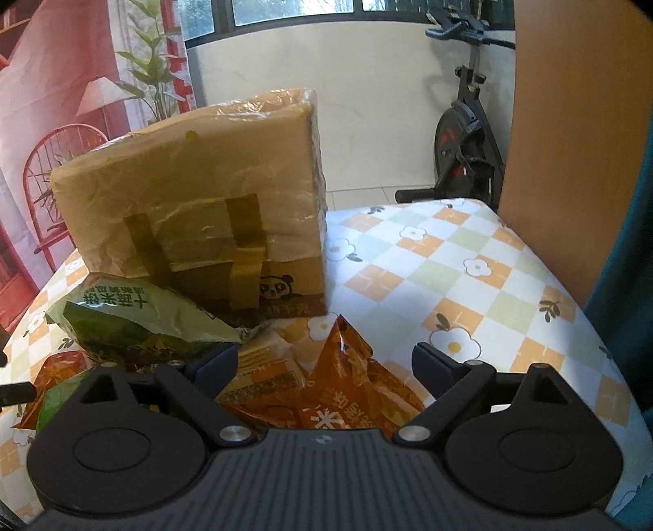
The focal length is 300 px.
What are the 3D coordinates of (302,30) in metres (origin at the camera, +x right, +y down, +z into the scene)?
(-0.101, -1.195, 1.151)

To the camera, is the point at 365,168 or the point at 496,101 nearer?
the point at 496,101

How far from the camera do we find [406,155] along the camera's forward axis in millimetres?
1567

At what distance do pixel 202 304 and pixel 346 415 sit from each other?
219 millimetres

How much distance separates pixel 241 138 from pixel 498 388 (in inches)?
8.76

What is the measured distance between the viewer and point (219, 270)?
0.289 metres

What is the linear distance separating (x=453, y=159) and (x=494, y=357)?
3.874 ft

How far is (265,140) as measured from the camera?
0.212 meters

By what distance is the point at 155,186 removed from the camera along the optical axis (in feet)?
0.755

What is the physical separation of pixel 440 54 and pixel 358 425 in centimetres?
169.9

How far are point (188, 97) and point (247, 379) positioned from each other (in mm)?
1388

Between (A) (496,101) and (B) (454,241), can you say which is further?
(A) (496,101)

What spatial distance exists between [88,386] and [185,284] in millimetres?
251

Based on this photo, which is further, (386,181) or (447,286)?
(386,181)

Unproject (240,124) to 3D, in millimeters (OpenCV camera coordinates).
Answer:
(-61, -111, 203)

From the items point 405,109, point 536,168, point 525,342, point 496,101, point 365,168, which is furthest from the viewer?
point 365,168

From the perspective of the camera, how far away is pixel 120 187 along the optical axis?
0.746ft

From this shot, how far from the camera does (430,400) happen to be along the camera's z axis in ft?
0.762

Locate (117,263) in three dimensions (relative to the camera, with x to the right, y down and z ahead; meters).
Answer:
(-0.228, -0.011, 0.283)

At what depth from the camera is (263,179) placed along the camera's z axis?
23.3 centimetres

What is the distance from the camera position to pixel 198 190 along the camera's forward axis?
236mm

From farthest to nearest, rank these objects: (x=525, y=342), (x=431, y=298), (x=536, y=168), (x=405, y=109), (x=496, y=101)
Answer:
(x=405, y=109) > (x=496, y=101) > (x=536, y=168) > (x=431, y=298) > (x=525, y=342)

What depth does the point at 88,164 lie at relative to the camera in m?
0.210
